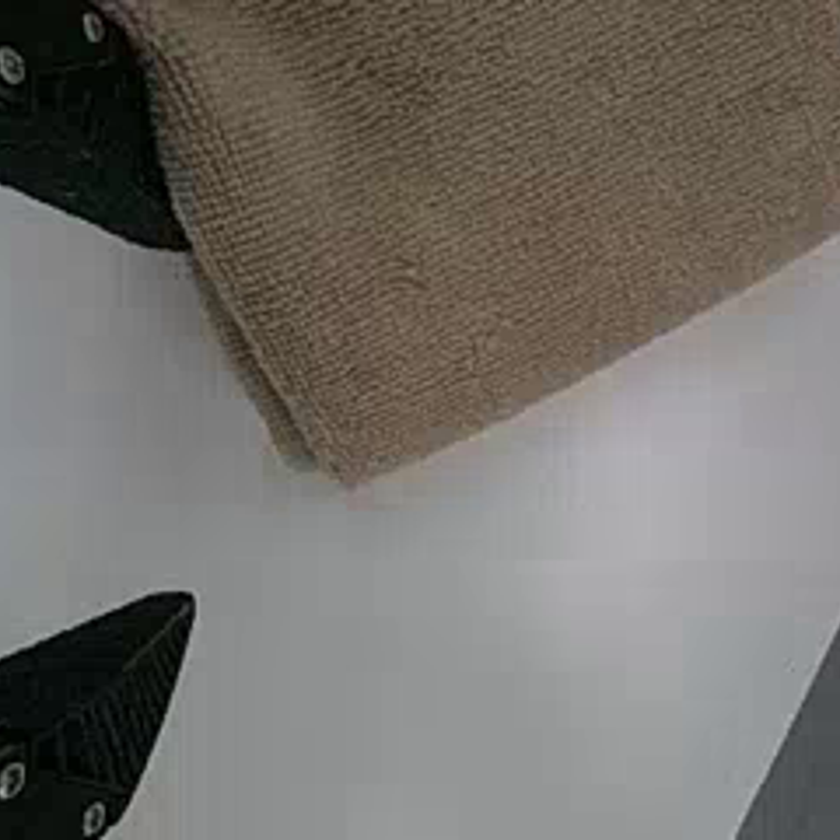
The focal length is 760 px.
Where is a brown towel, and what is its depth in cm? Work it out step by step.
Location: (484, 180)
Endpoints: (190, 241), (820, 241)
Apparent span = 820 - 190 = 630 px
True span ≈ 16.4 cm
Distance from the camera = focal length · true span / apparent span = 760 · 16.4 / 630 = 19.8 cm
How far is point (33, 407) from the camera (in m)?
0.21
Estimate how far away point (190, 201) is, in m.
0.16
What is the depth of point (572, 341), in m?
0.20
